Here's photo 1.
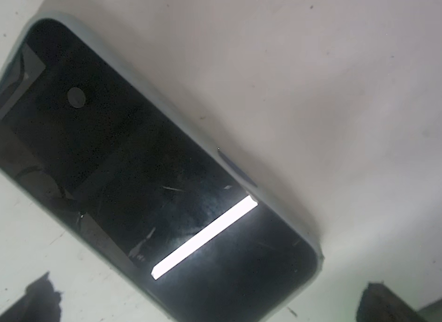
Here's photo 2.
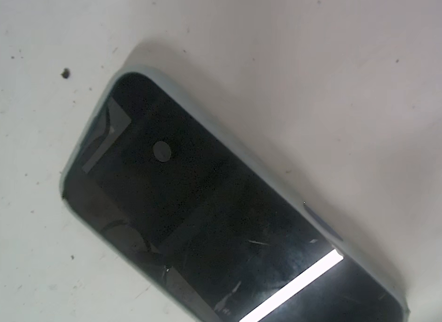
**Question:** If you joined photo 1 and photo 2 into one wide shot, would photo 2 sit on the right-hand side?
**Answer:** No

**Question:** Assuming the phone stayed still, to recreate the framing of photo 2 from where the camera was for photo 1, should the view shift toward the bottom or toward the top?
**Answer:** Toward the top

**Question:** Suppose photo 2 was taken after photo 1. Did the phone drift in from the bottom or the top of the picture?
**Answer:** The top

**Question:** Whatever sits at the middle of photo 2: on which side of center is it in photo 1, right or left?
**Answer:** Left

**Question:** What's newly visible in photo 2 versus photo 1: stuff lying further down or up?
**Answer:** Up

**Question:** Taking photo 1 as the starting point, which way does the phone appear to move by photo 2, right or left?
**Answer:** Right

